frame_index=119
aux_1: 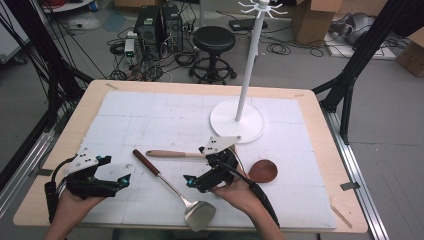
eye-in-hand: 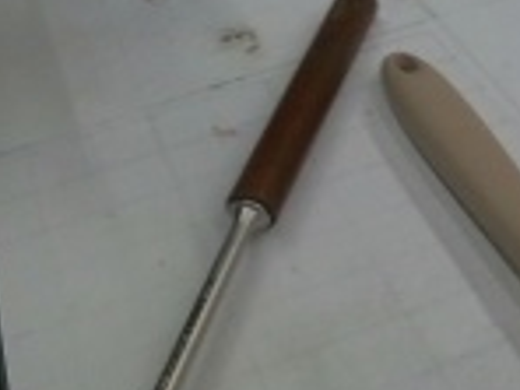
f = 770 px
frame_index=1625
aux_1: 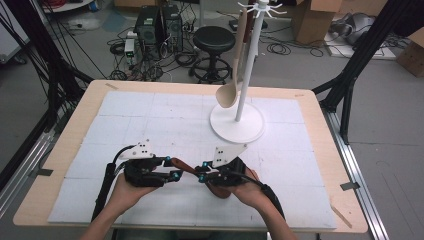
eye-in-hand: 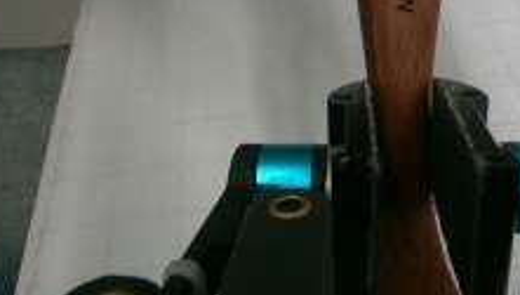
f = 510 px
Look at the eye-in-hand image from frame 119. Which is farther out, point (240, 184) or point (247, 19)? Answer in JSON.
{"result": "point (247, 19)"}

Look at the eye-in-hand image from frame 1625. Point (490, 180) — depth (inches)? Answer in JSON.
{"result_in": 2.8}

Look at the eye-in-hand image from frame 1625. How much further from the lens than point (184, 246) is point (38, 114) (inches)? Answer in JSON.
{"result_in": 5.0}

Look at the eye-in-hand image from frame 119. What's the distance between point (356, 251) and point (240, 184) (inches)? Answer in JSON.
{"result_in": 1.7}

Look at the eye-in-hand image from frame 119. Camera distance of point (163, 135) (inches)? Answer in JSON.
{"result_in": 11.3}

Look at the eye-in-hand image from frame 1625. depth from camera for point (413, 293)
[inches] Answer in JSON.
{"result_in": 3.7}

